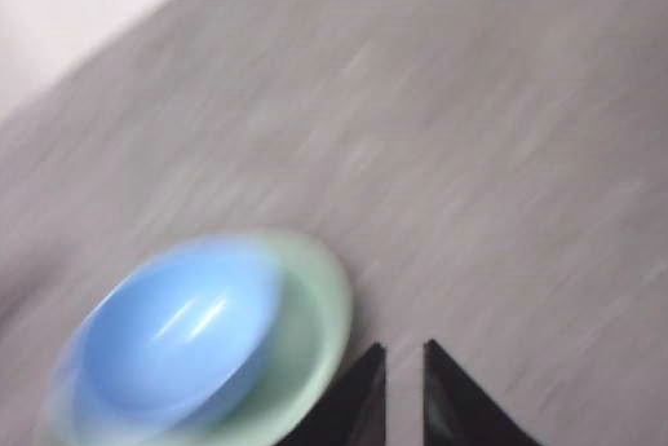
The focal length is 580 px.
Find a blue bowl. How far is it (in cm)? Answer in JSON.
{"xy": [168, 353], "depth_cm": 42.2}
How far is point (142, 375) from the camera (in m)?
0.407
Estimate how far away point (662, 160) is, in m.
0.478
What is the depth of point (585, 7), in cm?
66.5
